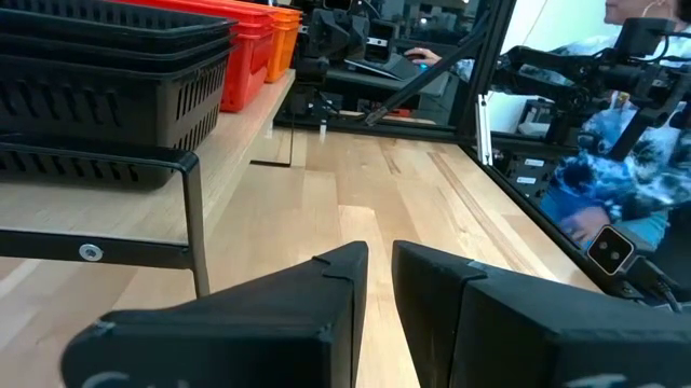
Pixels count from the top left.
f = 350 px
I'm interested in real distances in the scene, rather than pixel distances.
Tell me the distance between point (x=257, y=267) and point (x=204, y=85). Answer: About 18.9cm apart.
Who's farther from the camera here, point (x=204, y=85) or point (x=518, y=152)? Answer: Point (x=518, y=152) is deeper.
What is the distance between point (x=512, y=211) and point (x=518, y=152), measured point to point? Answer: Somewhere around 34.8cm.
